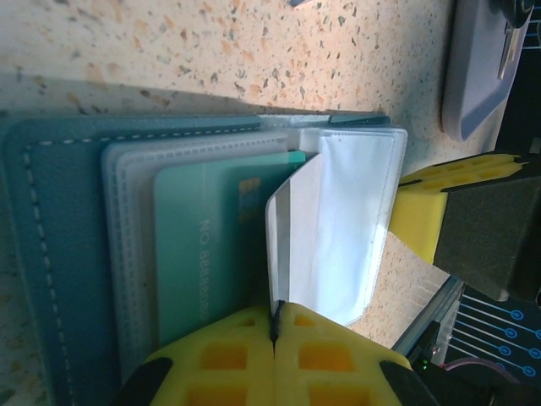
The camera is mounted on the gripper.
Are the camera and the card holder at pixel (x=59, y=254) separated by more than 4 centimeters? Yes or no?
Yes.
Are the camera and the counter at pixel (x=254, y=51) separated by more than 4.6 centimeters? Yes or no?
Yes.
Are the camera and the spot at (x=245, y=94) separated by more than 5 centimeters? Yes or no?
Yes.
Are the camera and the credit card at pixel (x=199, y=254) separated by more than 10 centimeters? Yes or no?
No.
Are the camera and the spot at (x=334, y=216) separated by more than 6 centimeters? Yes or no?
Yes.
